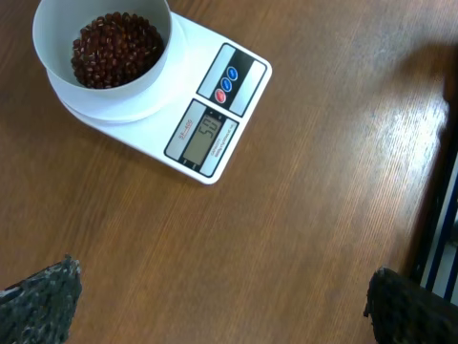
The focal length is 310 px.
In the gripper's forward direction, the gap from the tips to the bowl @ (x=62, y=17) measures 0.253 m.
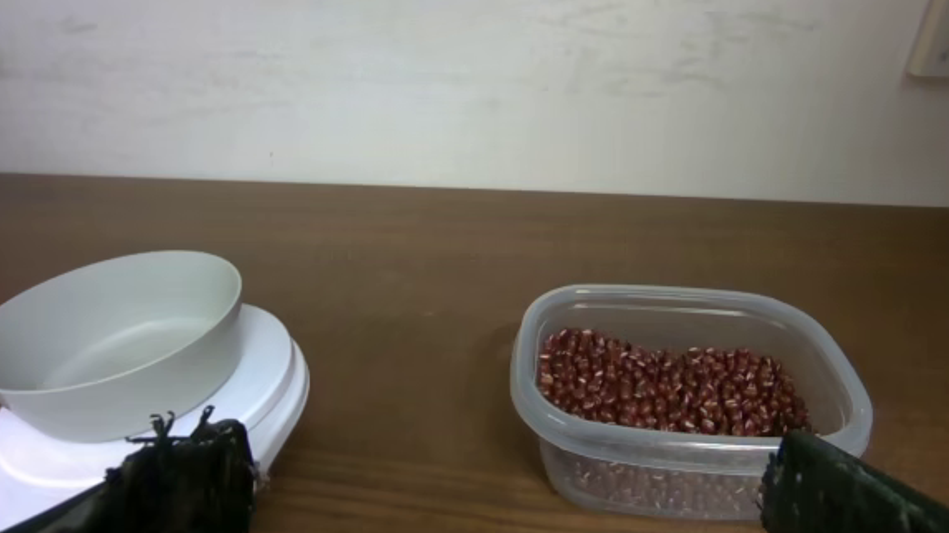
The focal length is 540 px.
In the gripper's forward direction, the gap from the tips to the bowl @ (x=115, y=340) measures 0.193 m.
